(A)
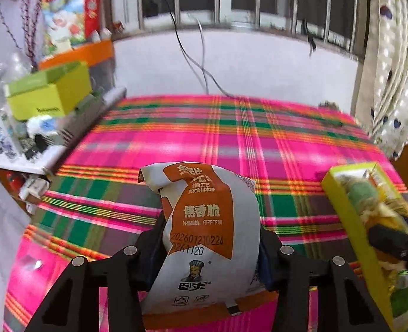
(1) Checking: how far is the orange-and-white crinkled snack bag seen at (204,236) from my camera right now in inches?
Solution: 2.9
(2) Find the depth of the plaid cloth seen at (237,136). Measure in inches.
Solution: 13.5
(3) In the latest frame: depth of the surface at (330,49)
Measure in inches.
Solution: 18.4
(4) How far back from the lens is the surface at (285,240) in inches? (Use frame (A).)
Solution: 7.3
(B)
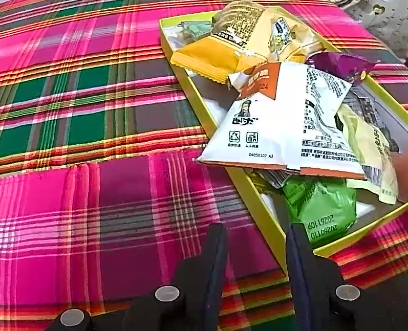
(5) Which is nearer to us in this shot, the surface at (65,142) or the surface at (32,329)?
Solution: surface at (32,329)
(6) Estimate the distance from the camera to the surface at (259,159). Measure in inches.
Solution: 6.4
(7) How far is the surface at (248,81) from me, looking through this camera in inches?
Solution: 7.0
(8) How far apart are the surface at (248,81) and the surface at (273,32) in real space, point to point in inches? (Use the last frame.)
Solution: 2.8
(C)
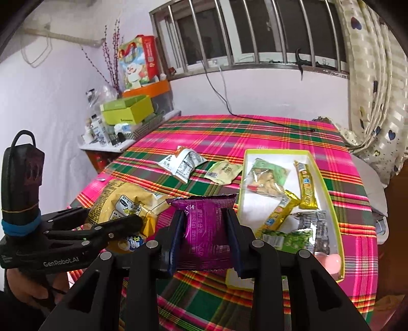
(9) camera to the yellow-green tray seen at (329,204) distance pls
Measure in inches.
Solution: 7.4
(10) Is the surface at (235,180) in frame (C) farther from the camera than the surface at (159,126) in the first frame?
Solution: no
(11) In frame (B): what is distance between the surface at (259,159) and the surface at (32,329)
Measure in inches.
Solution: 6.7
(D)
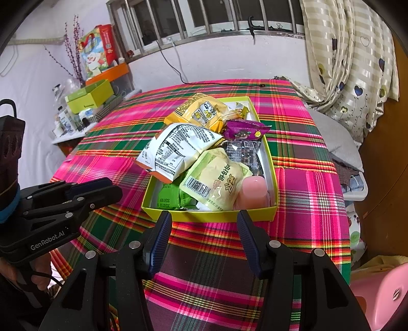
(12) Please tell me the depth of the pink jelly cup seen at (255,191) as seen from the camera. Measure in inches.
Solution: 5.6
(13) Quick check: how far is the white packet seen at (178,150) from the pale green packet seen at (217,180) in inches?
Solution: 2.2
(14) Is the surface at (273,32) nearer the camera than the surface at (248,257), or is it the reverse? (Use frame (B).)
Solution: surface at (248,257)
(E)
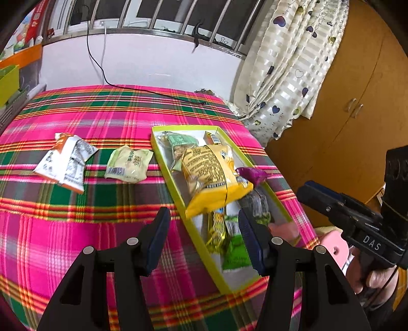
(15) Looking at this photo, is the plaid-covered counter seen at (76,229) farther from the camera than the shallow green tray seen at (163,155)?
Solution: no
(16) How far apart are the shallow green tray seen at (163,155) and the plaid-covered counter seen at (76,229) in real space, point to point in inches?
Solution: 6.6
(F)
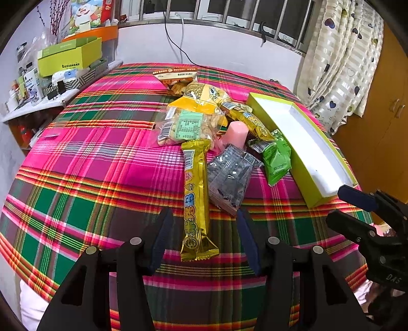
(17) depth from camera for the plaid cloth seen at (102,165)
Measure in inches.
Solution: 7.2
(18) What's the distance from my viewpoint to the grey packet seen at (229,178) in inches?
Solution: 7.2
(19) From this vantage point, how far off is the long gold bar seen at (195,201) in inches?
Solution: 5.8
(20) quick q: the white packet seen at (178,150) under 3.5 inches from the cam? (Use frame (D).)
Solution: no
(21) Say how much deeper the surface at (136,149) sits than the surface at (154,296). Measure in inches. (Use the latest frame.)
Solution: 4.1
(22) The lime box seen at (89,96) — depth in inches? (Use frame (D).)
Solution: 21.0
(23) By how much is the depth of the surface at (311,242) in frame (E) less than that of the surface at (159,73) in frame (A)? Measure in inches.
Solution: 15.2
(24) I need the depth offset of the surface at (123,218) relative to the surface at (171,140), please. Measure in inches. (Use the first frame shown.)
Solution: -4.8
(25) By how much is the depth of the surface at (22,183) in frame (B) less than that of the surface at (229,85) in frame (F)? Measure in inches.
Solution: 8.1
